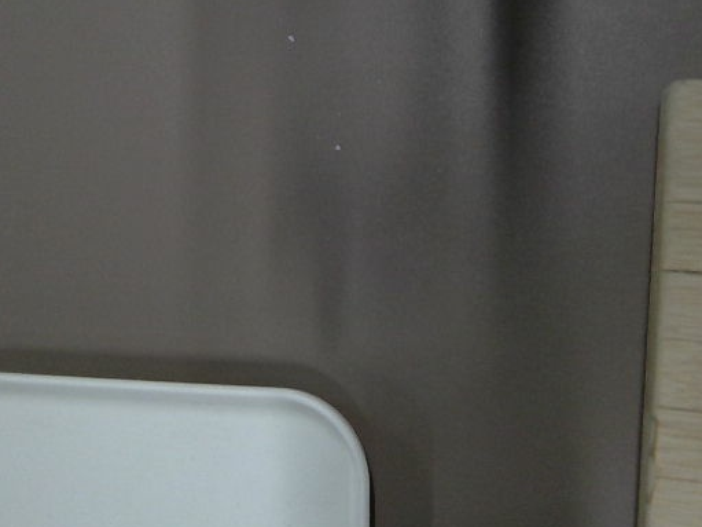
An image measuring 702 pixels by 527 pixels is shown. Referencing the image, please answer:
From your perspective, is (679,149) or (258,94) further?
(258,94)

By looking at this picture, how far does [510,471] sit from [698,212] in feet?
0.37

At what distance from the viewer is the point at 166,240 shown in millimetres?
270

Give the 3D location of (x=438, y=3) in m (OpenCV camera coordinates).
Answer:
(0.034, -0.101, 0.242)

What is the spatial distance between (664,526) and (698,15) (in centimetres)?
17.5

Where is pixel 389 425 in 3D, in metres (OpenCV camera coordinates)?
(0.015, 0.062, 0.247)

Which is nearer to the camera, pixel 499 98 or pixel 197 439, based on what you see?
pixel 499 98

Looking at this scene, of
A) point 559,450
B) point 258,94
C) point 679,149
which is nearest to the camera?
point 679,149

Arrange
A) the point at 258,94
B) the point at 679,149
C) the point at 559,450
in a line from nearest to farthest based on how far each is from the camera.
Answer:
the point at 679,149 → the point at 559,450 → the point at 258,94

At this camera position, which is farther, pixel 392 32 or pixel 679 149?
pixel 392 32

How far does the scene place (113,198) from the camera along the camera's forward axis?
27.6cm

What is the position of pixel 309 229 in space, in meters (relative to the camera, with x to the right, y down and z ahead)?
(-0.017, -0.014, 0.255)

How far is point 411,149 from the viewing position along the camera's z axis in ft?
0.80

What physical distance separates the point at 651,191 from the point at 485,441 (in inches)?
4.27

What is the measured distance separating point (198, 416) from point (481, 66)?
0.18 meters

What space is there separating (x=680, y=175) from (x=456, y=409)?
0.11m

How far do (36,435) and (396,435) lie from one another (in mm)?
160

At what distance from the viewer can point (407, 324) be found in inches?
9.66

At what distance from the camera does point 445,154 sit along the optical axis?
0.24 metres

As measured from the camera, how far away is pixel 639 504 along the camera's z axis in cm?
21.8

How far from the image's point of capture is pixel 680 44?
0.22 metres

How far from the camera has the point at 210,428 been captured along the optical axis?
0.867 feet

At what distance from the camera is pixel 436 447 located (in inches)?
9.56
